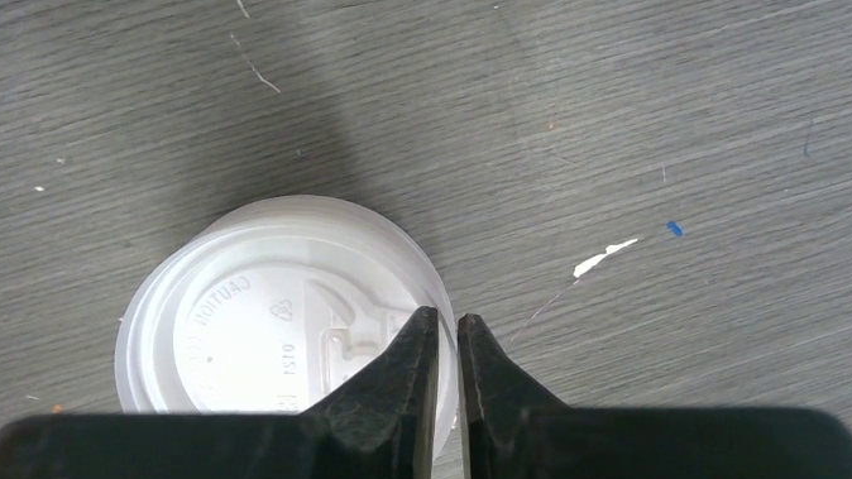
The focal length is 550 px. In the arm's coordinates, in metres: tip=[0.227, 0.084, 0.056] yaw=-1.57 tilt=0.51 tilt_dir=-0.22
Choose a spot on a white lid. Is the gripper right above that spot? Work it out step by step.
White lid: at (283, 300)
Going straight down, the gripper lands at: (431, 261)
Offset right in the image ≈ -0.043 m
Offset up in the image ≈ 0.008 m, after correcting for the viewing angle (in raw pixels, the point is below the landing spot)
Image right, in the arm's axes = (cos(yaw), sin(yaw)) = (cos(-1.57), sin(-1.57)) = (0.001, -1.000)
Image up, in the arm's axes = (-sin(yaw), cos(yaw)) = (1.000, 0.001)
Move = offset right · image right + offset up · image up = -0.043 · (0.001, -1.000) + 0.008 · (1.000, 0.001) = (0.008, 0.043) m
Target = tip + move = (0.227, 0.084) + (0.008, 0.043) = (0.235, 0.127) m
Distance to move = √(0.008² + 0.043²) = 0.044 m
Lined up (within 0.02 m)? 0.044 ≥ 0.02, so no
